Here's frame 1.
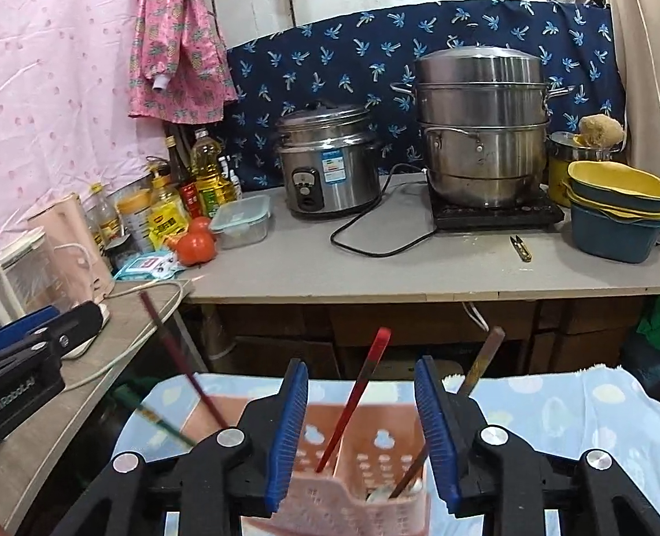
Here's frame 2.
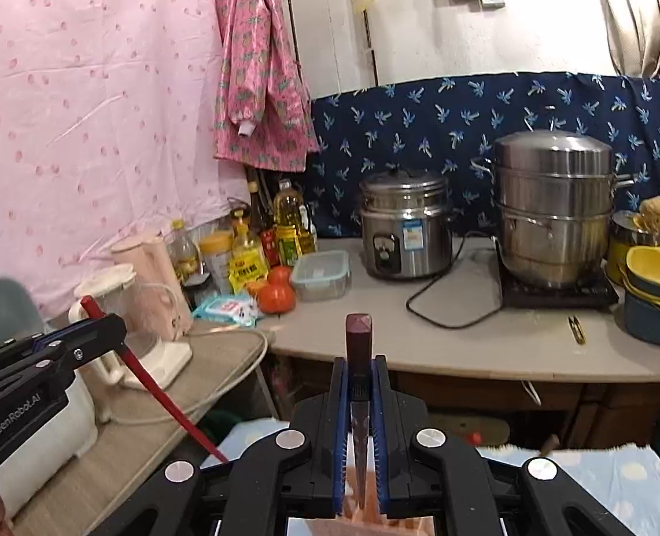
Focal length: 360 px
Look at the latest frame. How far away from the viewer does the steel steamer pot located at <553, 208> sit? Around 59.7 cm.
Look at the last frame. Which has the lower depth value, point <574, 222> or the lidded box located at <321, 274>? point <574, 222>
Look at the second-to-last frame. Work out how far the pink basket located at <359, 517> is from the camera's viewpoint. Maybe 22.4 cm.
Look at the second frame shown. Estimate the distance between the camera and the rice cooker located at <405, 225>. It's roughly 84.2 cm from the lens.
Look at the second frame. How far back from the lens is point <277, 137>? Roughly 111.6 cm.
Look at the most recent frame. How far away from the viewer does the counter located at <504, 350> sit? The depth is 59.9 cm.
